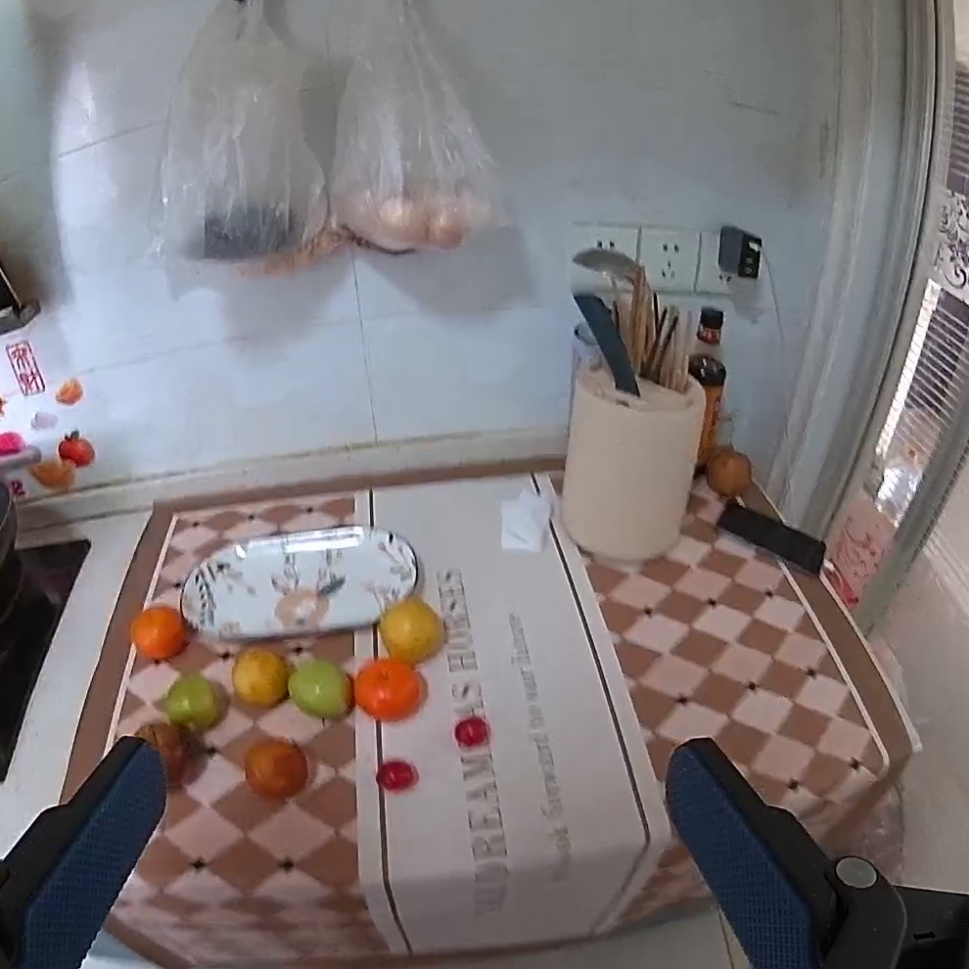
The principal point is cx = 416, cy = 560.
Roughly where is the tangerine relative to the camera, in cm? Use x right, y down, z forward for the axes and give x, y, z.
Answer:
[-2.5, 11.1, 54.8]
